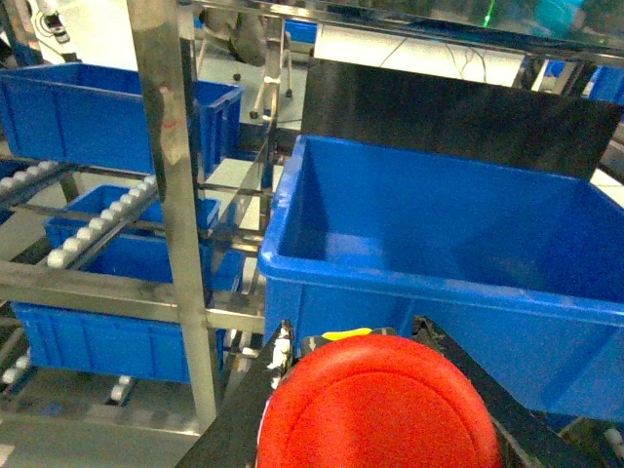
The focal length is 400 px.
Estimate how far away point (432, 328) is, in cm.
7.3
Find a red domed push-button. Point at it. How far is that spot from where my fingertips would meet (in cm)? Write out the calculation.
Where the fingertips would meet: at (354, 332), depth ≈ 10.0 cm
Red domed push-button: at (379, 410), depth ≈ 6.3 cm
Ahead = object depth - fingertip depth = 6.3 - 10.0 = -3.7 cm
Right of the fingertips ≈ 0.1 cm
Down from the fingertips ≈ 0.4 cm
Total distance = sqrt(ahead^2 + right^2 + down^2) = sqrt((-3.7)^2 + 0.1^2 + 0.4^2) = 3.7 cm
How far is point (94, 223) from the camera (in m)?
0.636
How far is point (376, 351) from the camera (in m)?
0.069
